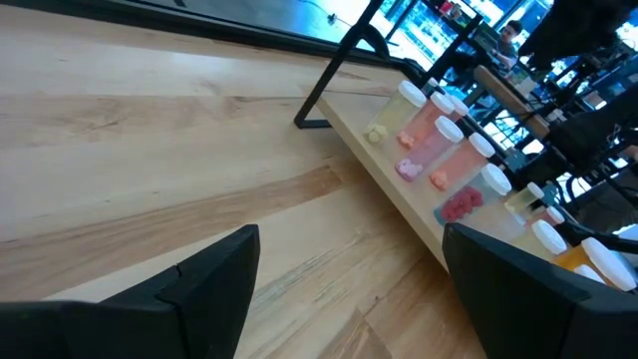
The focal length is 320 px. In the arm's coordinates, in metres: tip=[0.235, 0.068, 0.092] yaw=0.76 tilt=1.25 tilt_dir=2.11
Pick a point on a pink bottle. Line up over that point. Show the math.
Pink bottle: at (446, 135)
Where the gripper would land: (228, 343)
Gap right in the picture ≈ 0.112 m
Gap up in the picture ≈ 0.157 m
Picture right, in the arm's axes = (cos(yaw), sin(yaw)) = (cos(0.76), sin(0.76)) = (0.725, 0.689)
Picture up, in the arm's axes = (-sin(yaw), cos(yaw)) = (-0.689, 0.725)
Move = gap right × picture right + gap up × picture up = 0.112 × (0.725, 0.689) + 0.157 × (-0.689, 0.725) = (-0.027, 0.191) m
Goal = tip + move = (0.235, 0.068) + (-0.027, 0.191) = (0.208, 0.259) m
Distance to move = √((-0.027)² + 0.191²) = 0.193 m
Already lined up (within 0.02 m)? 0.193 ≥ 0.02, so no
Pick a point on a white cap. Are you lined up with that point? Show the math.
White cap: at (608, 263)
Where the gripper would land: (228, 343)
Gap right in the picture ≈ 0.245 m
Gap up in the picture ≈ 0.073 m
Picture right, in the arm's axes = (cos(yaw), sin(yaw)) = (cos(0.76), sin(0.76)) = (0.725, 0.689)
Picture up, in the arm's axes = (-sin(yaw), cos(yaw)) = (-0.689, 0.725)
Move = gap right × picture right + gap up × picture up = 0.245 × (0.725, 0.689) + 0.073 × (-0.689, 0.725) = (0.127, 0.222) m
Goal = tip + move = (0.235, 0.068) + (0.127, 0.222) = (0.362, 0.290) m
Distance to move = √(0.127² + 0.222²) = 0.256 m
Lined up (within 0.02 m)? 0.256 ≥ 0.02, so no
